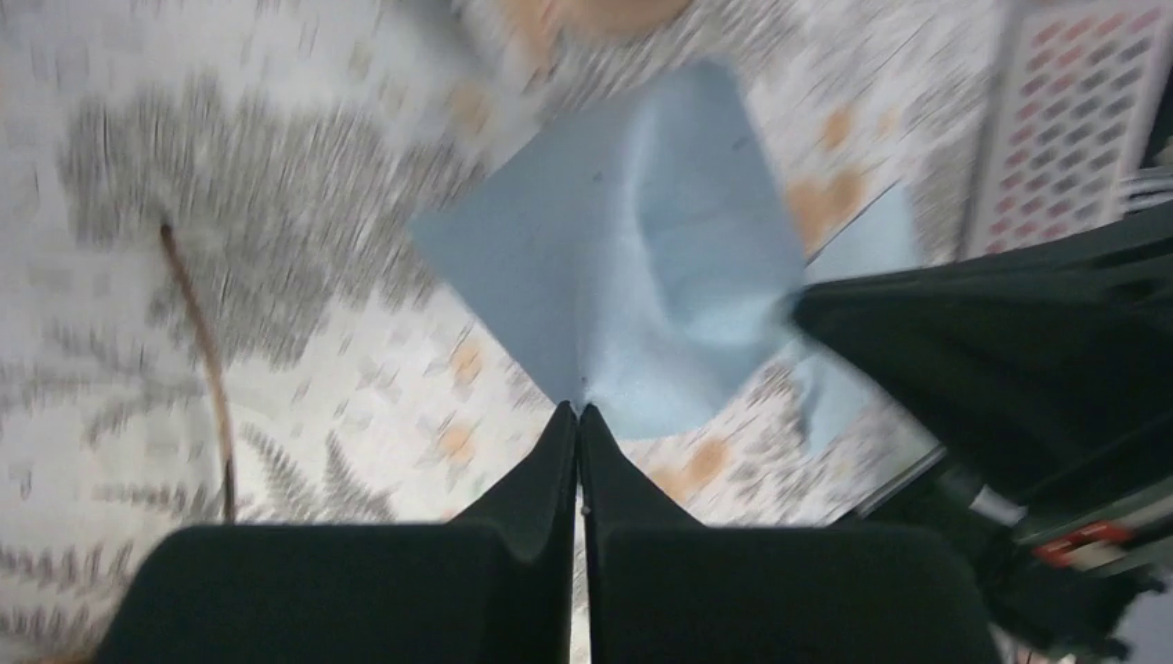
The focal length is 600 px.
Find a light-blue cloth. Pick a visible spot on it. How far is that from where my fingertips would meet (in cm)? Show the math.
Where the fingertips would meet: at (580, 413), depth ≈ 14.9 cm
Light-blue cloth: at (617, 252), depth ≈ 16.0 cm
Ahead = object depth - fingertip depth = 16.0 - 14.9 = 1.1 cm
Right of the fingertips ≈ 1.0 cm
Down from the fingertips ≈ -4.2 cm
Distance = √(ahead² + right² + down²) = √(1.1² + 1.0² + (-4.2)²) = 4.5 cm
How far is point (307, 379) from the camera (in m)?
0.21
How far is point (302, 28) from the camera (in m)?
0.18
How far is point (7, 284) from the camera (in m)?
0.16
